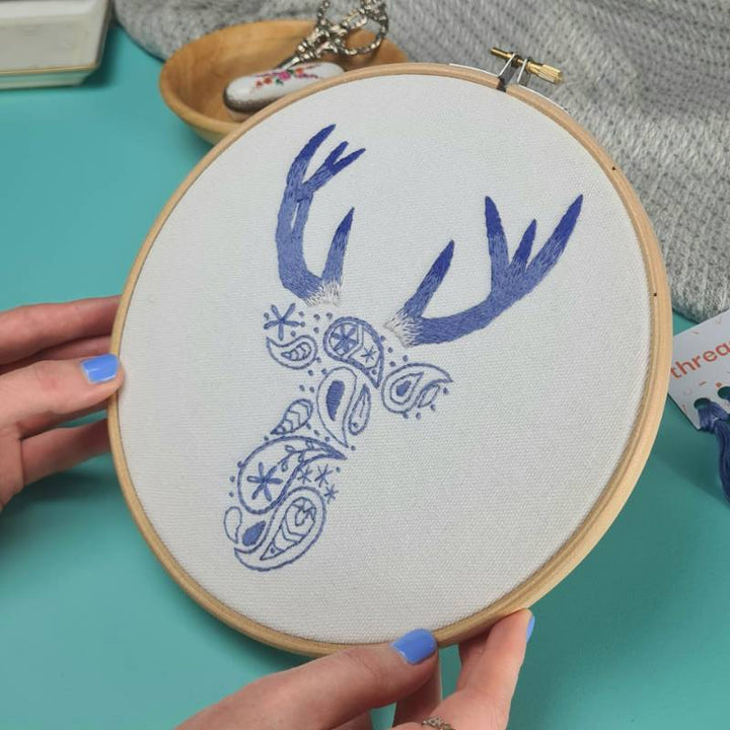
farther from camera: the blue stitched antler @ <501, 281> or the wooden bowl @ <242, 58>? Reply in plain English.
Of the blue stitched antler @ <501, 281> and the wooden bowl @ <242, 58>, the more distant from the viewpoint is the wooden bowl.
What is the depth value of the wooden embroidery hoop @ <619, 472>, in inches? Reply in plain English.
From the lens, the wooden embroidery hoop @ <619, 472> is about 18.3 inches away.
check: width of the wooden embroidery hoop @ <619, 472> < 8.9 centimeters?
No
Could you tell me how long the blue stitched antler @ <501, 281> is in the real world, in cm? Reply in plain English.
Based on the photo, the length of the blue stitched antler @ <501, 281> is estimated at 8.0 centimeters.
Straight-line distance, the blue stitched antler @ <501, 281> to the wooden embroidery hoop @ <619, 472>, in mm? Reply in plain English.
The Euclidean distance from the blue stitched antler @ <501, 281> to the wooden embroidery hoop @ <619, 472> measures 80 millimeters.
